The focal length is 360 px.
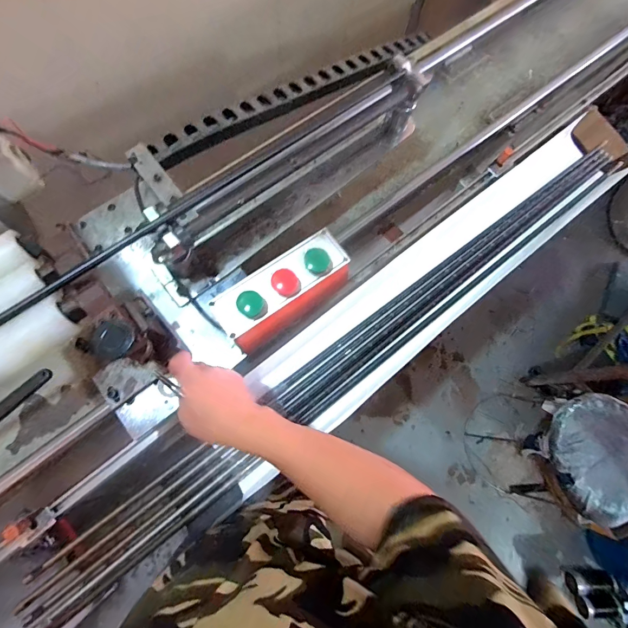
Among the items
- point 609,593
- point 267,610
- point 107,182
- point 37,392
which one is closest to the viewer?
point 267,610

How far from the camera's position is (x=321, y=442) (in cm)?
41.6

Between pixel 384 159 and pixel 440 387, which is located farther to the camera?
pixel 440 387

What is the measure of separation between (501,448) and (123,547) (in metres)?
1.216

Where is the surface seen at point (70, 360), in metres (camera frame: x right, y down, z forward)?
(-0.450, 0.083, 0.680)

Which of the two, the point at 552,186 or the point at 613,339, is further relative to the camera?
the point at 613,339

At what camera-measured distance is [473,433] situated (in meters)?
1.312

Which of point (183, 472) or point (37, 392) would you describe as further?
point (37, 392)

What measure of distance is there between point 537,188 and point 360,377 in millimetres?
530

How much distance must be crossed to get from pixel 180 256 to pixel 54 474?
474 millimetres

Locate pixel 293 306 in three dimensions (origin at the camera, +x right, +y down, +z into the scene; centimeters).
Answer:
(-3.2, -1.4, 60.5)

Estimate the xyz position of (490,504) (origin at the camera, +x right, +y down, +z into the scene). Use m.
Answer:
(0.610, 0.652, 1.272)

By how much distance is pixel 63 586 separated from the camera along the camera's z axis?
522mm

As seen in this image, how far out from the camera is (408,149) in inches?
32.38

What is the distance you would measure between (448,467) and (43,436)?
1.208 meters

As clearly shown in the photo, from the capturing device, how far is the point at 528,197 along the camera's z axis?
2.323 feet

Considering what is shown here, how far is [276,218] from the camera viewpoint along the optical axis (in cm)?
66.8

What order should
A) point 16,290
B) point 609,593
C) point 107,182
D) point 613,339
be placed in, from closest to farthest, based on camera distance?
point 16,290 → point 107,182 → point 609,593 → point 613,339

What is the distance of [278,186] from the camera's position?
2.119ft

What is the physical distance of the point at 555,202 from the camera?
2.312 ft

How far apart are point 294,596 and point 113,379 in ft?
1.461

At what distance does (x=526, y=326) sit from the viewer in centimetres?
137.1

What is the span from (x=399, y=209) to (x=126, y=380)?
634mm
